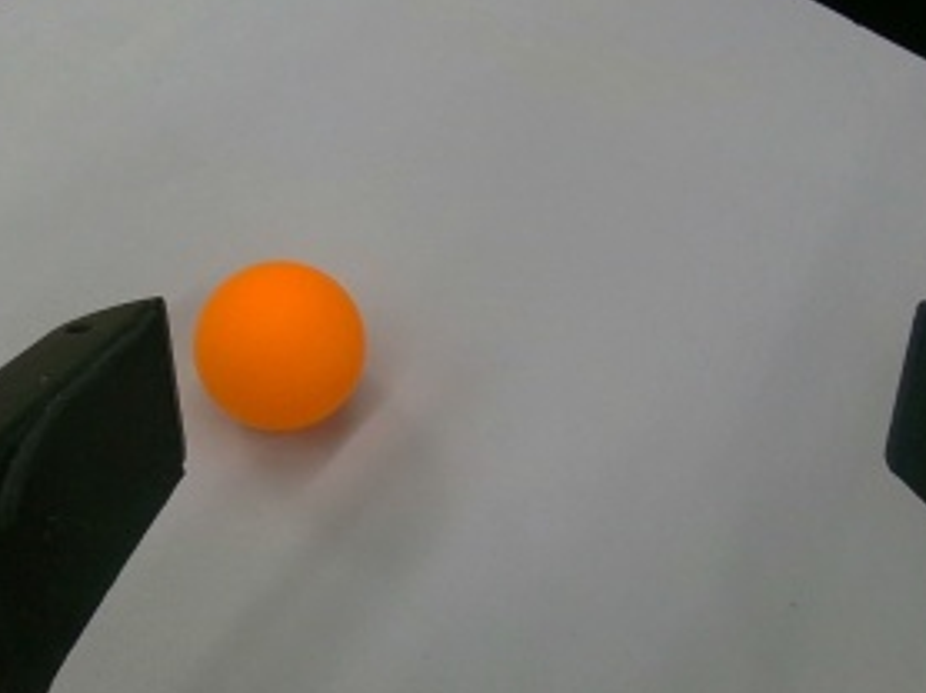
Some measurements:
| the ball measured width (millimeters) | 38 |
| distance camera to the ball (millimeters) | 160 |
